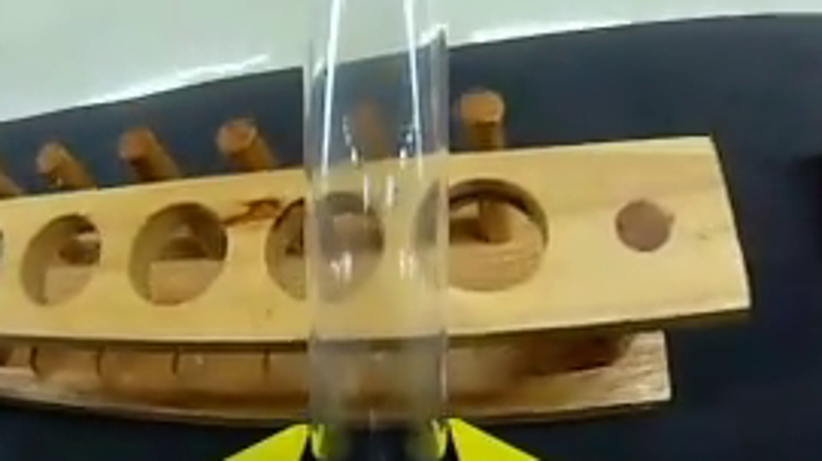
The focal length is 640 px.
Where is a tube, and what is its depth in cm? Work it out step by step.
Position in the image: (380, 65)
Opposite edges: (310, 326), (444, 326)
Apparent size = 444 − 310 = 134 px
Real size ≈ 2.0 cm
Distance from the camera = focal length × real size / apparent size = 640 × 2.0 / 134 = 9.6 cm
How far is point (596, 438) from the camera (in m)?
0.16
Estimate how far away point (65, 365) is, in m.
0.19
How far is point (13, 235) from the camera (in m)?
0.13
